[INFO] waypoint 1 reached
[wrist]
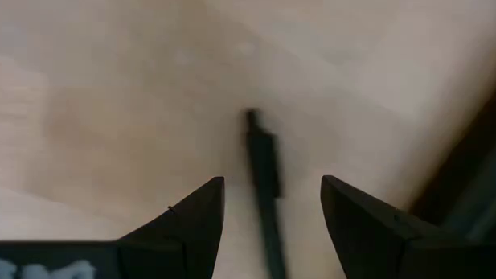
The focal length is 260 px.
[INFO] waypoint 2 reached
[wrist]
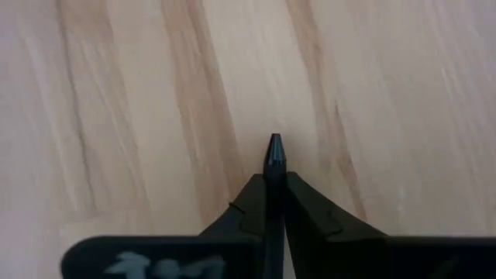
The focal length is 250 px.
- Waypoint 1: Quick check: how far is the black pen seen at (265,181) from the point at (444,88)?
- 0.090m or so.
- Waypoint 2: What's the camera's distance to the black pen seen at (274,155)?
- Roughly 0.099m from the viewpoint.
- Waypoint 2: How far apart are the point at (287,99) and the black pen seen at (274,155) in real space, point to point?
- roughly 0.025m
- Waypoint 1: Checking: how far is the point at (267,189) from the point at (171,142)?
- It comes to 0.045m.
